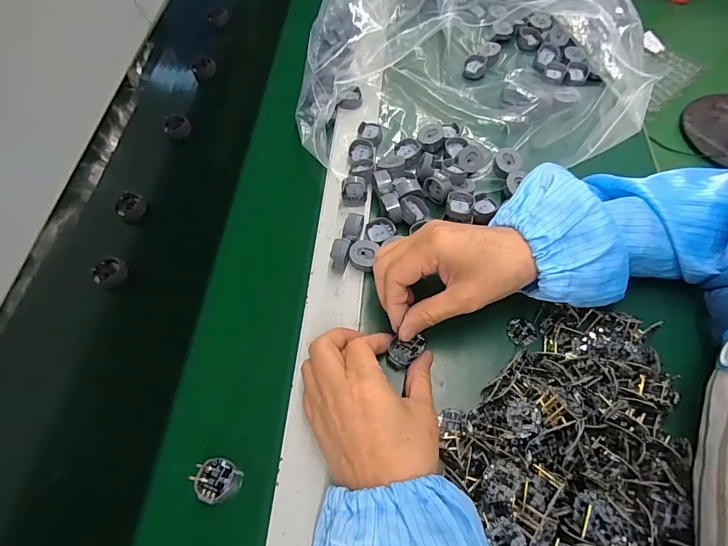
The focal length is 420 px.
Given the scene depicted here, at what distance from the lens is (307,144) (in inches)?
17.71

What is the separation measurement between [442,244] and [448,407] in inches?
5.04

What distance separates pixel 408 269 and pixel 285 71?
4.339ft

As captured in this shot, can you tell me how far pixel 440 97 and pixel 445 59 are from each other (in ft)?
0.224

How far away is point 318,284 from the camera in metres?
0.376

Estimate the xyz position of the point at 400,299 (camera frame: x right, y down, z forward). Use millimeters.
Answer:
(28, 20, 312)

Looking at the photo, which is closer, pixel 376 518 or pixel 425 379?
pixel 376 518

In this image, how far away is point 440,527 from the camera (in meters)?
0.218

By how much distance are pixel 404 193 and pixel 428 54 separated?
24.0 centimetres

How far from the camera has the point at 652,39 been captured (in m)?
1.592

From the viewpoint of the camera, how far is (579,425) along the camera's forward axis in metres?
0.264

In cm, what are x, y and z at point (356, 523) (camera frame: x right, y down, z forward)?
(-0.4, 13.8, 22.6)

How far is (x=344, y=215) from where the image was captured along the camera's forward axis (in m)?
0.412

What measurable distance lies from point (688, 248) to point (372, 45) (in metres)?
0.404

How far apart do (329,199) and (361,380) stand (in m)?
0.210

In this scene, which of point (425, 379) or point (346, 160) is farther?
point (346, 160)

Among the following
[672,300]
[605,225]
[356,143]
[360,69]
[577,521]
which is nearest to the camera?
[577,521]

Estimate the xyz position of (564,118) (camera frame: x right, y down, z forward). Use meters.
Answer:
(0.220, -0.169, 0.452)

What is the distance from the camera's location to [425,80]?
491 mm

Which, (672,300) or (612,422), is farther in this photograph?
(672,300)

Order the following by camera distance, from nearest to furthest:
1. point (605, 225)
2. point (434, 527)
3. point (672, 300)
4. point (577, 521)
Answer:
point (434, 527) → point (577, 521) → point (605, 225) → point (672, 300)

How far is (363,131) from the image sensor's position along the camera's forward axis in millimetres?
453

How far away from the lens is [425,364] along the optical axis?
31.7 centimetres
